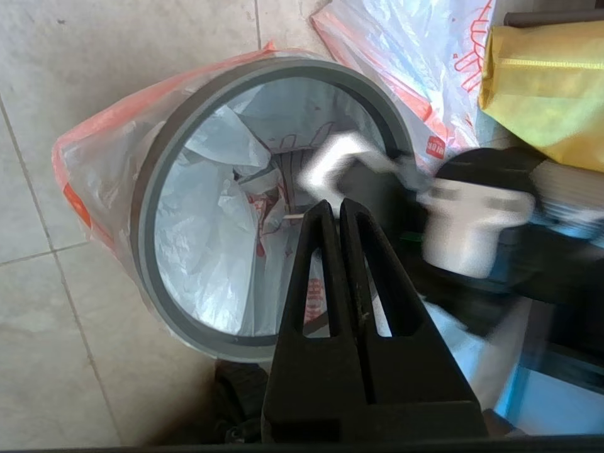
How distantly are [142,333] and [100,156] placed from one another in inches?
15.38

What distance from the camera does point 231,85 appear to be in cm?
26.4

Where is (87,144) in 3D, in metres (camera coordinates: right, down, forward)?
(-0.154, -0.059, 0.292)

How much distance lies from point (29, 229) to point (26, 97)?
15.1cm

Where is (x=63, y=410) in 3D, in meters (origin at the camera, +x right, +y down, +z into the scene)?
(-0.343, 0.265, 0.580)

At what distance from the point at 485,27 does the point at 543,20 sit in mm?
140

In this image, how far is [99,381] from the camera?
0.59m

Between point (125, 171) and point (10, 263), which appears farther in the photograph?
point (10, 263)

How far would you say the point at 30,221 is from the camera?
48.2cm

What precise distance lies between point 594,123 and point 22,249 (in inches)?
32.08

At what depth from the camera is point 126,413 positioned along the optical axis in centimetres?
63.3

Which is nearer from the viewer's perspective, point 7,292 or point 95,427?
point 7,292

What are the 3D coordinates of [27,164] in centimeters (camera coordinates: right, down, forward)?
(-31.2, -7.0, 46.4)

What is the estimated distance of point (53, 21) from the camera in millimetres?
440

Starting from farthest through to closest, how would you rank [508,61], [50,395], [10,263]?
[508,61] > [50,395] > [10,263]

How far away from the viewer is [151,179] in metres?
0.25

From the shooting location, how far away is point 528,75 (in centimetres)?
66.0

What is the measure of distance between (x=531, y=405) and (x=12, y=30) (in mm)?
1571

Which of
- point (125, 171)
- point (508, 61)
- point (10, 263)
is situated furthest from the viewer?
point (508, 61)

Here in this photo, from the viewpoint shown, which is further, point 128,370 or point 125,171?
point 128,370

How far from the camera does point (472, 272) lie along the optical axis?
0.715ft

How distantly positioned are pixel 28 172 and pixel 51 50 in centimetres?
13.7

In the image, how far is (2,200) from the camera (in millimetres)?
463
